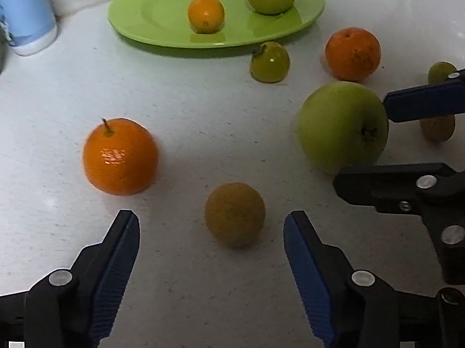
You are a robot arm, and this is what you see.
### I'd like to know the width of the stemmed mandarin. Report lengths in cm. No need to be exact. Reply in plain English.
About 4cm across.

### Could you check which is nearer to the camera, the small brownish fruit or the white counter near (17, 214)? Reply in plain English.
The small brownish fruit is closer.

### Tell me the distance between the small brownish fruit near (234, 213) and the white counter. Report lengths in cm. No need to be exact. Reply in plain English.
Roughly 13cm in a straight line.

### I'd like to know the width of the small brownish fruit. Report lengths in cm. No need to be exact. Reply in plain English.
That'd be about 3cm.

